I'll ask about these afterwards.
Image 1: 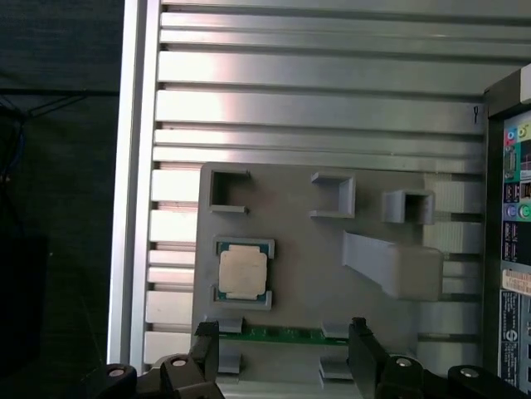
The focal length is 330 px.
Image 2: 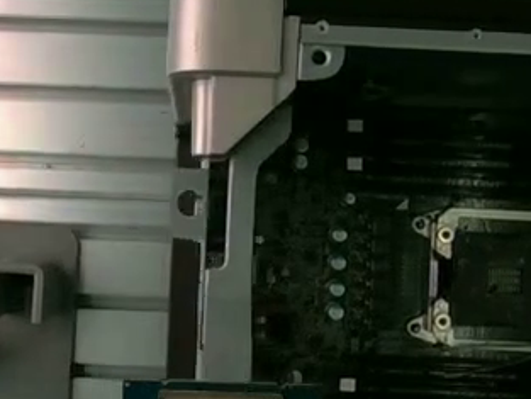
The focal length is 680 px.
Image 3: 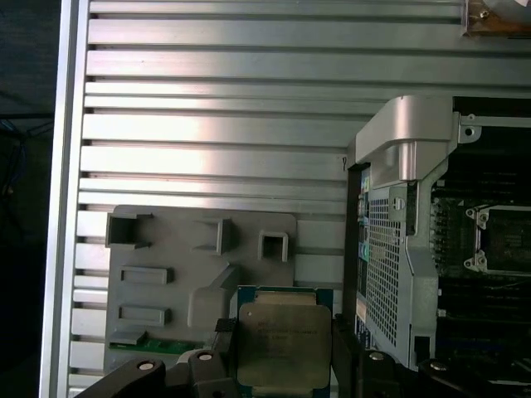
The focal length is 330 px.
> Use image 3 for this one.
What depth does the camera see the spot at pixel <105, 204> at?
It's about 40.2 cm away.
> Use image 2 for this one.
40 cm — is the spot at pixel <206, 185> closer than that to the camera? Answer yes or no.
Yes.
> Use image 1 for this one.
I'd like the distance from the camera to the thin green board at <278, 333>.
About 30.1 cm from the camera.
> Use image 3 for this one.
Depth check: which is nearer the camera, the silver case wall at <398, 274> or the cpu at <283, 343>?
Going with the cpu.
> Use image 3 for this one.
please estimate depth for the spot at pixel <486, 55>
Close to 38.2 cm.
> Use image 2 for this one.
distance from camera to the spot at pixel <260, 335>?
Somewhere near 35.6 cm.
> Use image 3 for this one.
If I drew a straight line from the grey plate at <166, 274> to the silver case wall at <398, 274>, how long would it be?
Roughly 25.1 cm.
